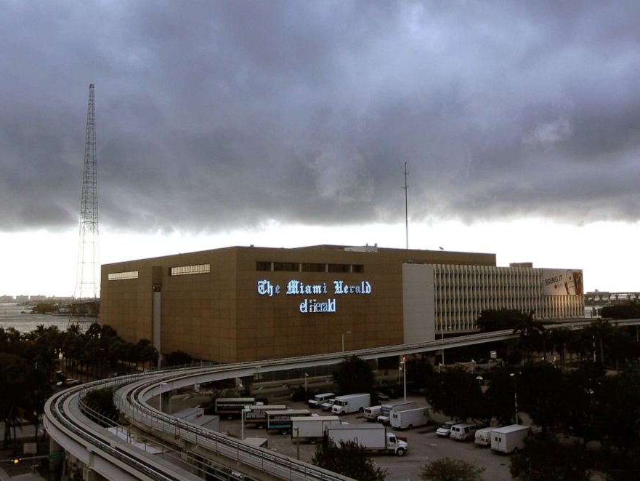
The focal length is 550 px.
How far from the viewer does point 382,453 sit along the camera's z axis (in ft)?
157

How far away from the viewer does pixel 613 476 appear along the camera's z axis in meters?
34.4

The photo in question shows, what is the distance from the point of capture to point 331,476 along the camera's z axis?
2717 centimetres

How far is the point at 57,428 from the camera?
4121cm

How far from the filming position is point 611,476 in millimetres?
35080

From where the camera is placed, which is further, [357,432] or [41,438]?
[41,438]

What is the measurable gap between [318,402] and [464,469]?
36772 millimetres

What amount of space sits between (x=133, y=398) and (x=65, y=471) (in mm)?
8619

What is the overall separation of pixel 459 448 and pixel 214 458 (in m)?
26.6

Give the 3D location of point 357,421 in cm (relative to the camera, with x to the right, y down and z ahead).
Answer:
(414, 2002, 6127)

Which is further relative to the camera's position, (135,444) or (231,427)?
(231,427)

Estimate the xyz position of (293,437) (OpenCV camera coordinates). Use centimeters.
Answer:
(-250, 1829, 5127)

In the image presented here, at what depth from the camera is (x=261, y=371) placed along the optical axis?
72.5 metres

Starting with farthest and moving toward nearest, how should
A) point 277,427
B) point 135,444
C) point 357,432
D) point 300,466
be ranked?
point 277,427 → point 357,432 → point 135,444 → point 300,466

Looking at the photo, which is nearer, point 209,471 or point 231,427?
point 209,471

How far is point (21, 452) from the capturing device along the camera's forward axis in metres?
51.1

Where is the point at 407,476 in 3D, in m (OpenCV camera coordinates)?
(6.57, 17.67, 41.70)

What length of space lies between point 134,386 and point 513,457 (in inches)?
1543

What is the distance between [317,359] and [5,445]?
3932cm

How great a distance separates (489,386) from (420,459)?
14931 millimetres

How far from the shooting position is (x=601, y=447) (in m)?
44.9

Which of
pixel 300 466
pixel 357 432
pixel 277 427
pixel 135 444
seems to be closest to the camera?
pixel 300 466

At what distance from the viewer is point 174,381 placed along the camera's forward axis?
61778 millimetres
